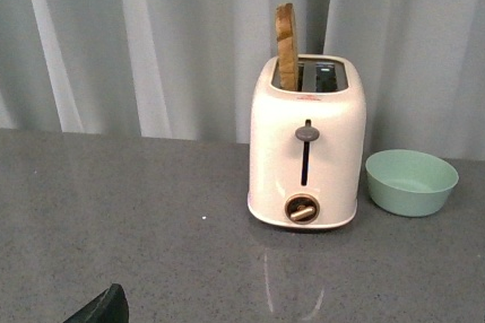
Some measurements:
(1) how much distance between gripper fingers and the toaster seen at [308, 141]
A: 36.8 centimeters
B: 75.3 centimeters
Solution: A
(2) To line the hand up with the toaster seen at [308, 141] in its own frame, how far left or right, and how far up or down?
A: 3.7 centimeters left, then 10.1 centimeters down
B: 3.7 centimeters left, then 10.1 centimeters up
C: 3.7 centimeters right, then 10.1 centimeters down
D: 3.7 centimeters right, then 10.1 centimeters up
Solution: C
